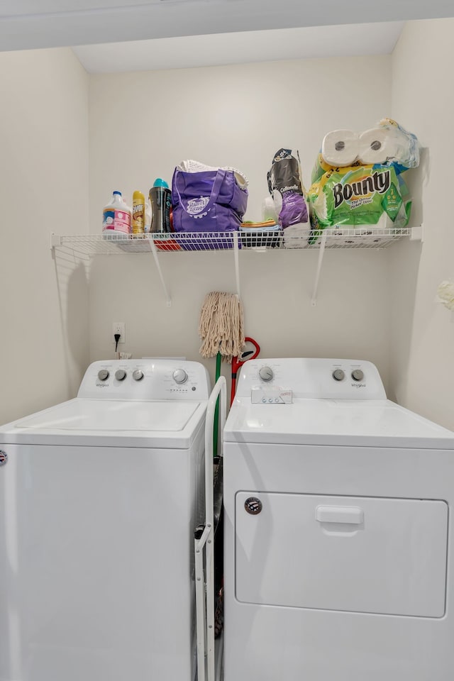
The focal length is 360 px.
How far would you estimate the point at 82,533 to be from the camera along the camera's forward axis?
118 cm

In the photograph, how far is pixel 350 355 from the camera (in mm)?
1980

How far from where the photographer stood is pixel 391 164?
5.25 ft

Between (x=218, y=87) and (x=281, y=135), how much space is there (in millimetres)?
448

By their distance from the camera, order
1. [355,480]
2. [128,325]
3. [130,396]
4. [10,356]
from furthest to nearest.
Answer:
[128,325] → [130,396] → [10,356] → [355,480]

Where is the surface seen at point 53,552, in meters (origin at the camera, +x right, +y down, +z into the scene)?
(-0.57, 0.70, 1.19)

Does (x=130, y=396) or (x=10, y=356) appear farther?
(x=130, y=396)

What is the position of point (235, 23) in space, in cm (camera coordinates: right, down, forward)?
(1, -49, 56)

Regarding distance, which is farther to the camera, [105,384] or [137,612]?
[105,384]

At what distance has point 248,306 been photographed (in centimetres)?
201

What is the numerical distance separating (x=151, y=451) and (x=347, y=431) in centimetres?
64

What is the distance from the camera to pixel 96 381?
1.82 metres

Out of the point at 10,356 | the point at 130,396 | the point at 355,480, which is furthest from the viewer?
the point at 130,396

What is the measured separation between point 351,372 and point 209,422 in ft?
3.08

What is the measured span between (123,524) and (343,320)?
1456 mm

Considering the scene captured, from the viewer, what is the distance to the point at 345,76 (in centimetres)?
195

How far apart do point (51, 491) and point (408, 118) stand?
219 centimetres

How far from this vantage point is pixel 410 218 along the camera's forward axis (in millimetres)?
1713

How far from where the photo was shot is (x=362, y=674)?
1.15m

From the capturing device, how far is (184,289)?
205cm

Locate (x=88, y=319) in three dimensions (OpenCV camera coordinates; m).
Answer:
(-0.81, -0.12, 2.11)

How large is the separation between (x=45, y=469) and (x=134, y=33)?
3.91 feet
